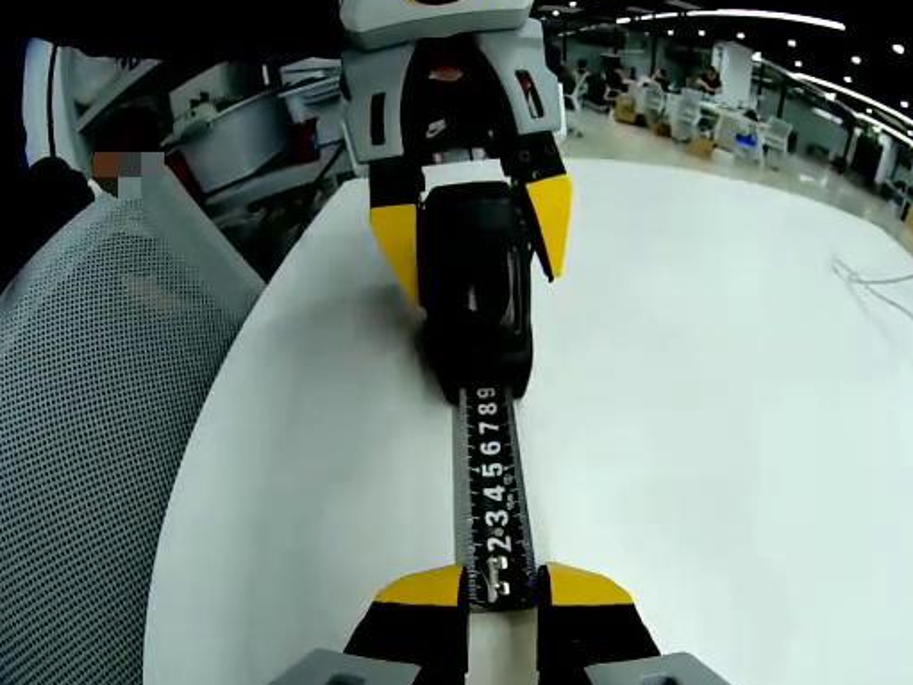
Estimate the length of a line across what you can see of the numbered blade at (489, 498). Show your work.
Real span ≈ 2.5 cm
Edge pixels: (457, 503), (525, 494)
Span in the image = √((525 - 457)² + (503 - 494)²) = 69 px
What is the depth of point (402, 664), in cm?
5.2
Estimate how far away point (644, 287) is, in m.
0.233
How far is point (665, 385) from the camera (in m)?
0.178
